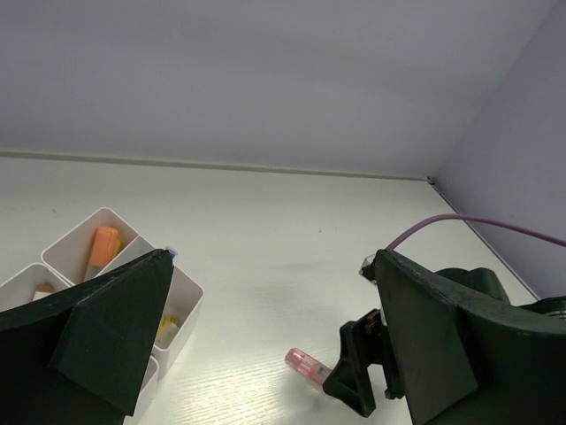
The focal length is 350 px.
Query: Can you tell me whether the point at [499, 104] or the point at [34, 268] is closer to the camera?
Result: the point at [34, 268]
Query: camera to the point at [10, 306] distance pls
Give it in cm.
Result: around 30.6 cm
Query: What's the z-distance of the point at [504, 357] from the camera, in cm?
Result: around 6.3 cm
Query: Which of the point at [448, 64] and the point at [238, 294] is at the front, depth-wise?
Result: the point at [238, 294]
Query: Quick check: how far is the point at [238, 294] from the point at [504, 357], in cm?
Result: around 48.1 cm
Query: Report the depth value at the point at [286, 182]. Give it in cm.
Result: around 77.6 cm
